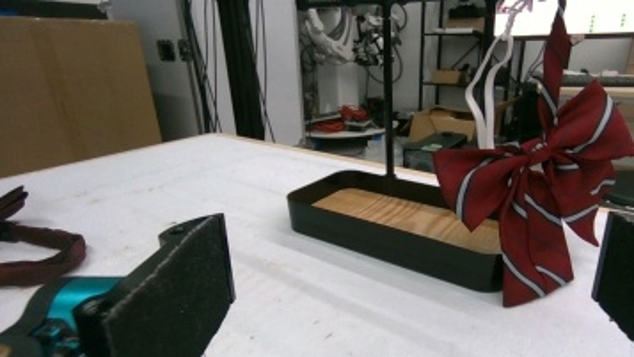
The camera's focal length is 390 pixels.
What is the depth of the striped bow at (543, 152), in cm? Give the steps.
Physical size ≈ 12.6 cm
Endpoints: (446, 202), (619, 114)
Size in the image = √((619 − 446)² + (202 − 114)²) = 194 px
Depth = focal length × physical size / size in the image = 390 × 12.6 / 194 = 25.3 cm
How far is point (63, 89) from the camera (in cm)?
158.8
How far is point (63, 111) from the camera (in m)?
1.604
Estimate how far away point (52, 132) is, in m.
1.591
